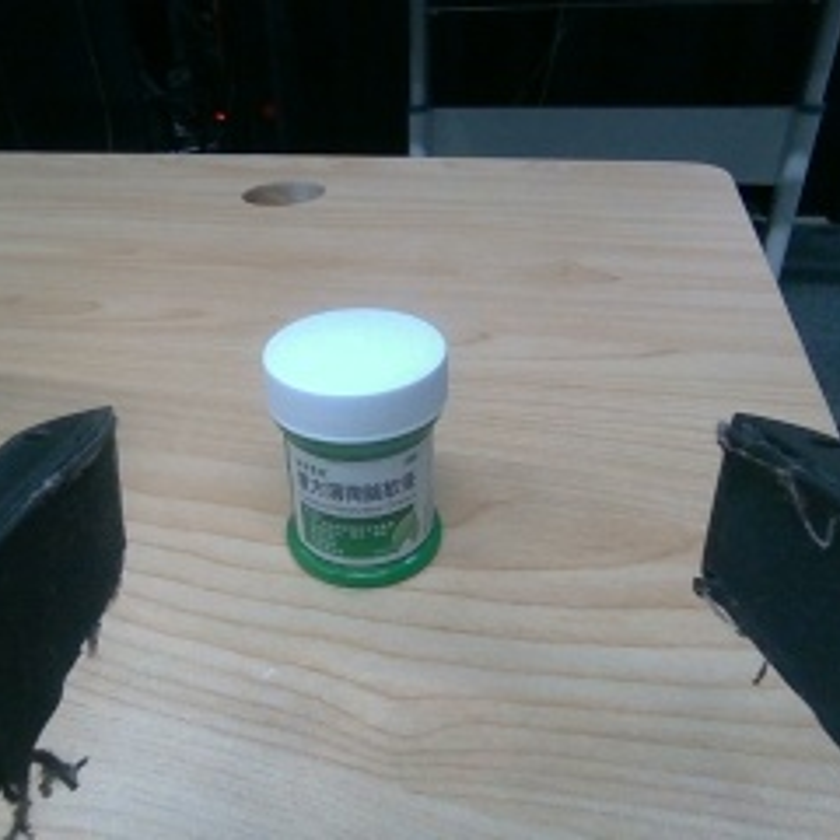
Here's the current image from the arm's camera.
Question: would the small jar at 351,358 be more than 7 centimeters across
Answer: no

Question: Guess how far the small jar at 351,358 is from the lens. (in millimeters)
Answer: 165 millimeters

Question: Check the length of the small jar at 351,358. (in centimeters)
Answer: 6.6 centimeters

